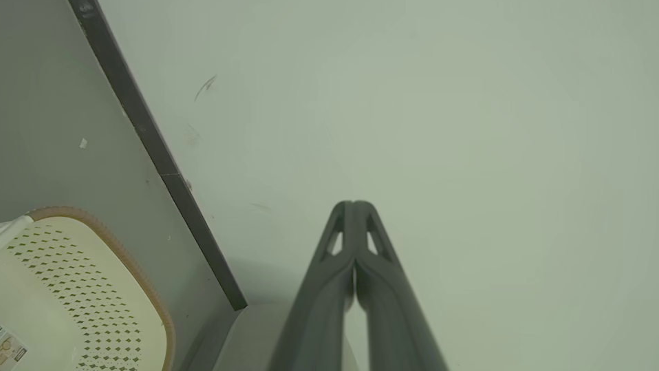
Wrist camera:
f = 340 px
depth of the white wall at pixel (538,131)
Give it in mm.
453 millimeters

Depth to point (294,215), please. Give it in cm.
63.7 centimeters

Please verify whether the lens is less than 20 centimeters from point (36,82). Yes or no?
no

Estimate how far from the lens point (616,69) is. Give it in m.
0.386 meters

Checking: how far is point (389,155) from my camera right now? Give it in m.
0.529 meters

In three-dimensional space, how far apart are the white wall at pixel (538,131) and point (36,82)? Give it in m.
0.676 meters

